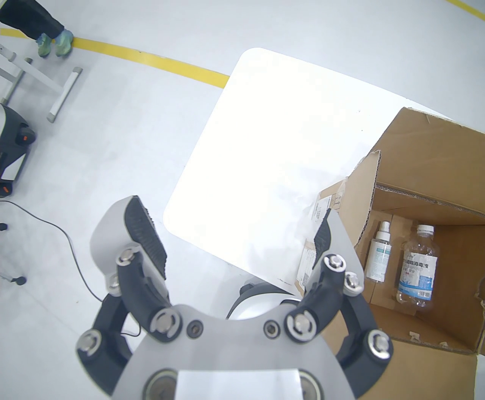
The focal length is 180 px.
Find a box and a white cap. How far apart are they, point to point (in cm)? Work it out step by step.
Box: pixel (423, 172), depth ≈ 25.1 cm
White cap: pixel (383, 233), depth ≈ 39.8 cm
Gap across the image ≈ 12.9 cm
Depth gap = 39.8 - 25.1 = 14.7 cm
Straight-line distance = sqrt(gap across the image^2 + depth gap^2) = sqrt(12.9^2 + 14.7^2) = 19.6 cm
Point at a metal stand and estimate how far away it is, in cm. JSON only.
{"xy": [51, 85], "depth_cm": 114.5}
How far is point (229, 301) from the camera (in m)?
0.994
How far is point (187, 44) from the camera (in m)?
1.229
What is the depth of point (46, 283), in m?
1.131
